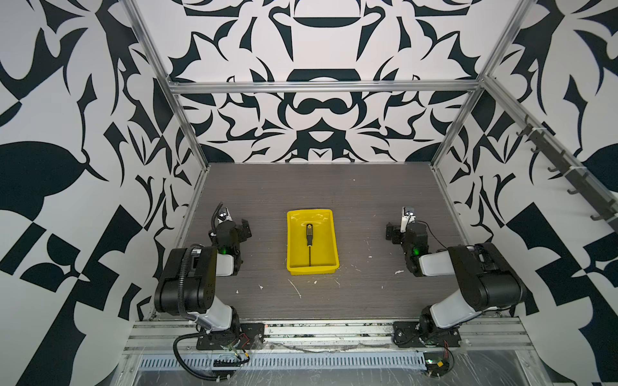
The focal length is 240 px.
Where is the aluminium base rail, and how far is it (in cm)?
(163, 338), 77.0 cm
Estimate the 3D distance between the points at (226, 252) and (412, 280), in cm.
65.3
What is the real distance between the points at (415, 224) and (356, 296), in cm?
31.6
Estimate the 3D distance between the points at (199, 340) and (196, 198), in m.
0.62
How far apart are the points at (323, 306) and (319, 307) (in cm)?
1.5
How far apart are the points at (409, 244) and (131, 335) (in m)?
0.92
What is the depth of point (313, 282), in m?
0.86
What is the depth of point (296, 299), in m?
0.83
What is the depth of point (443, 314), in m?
0.61
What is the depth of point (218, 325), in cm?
60.5
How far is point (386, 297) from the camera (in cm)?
83.6
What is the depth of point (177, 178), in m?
1.05
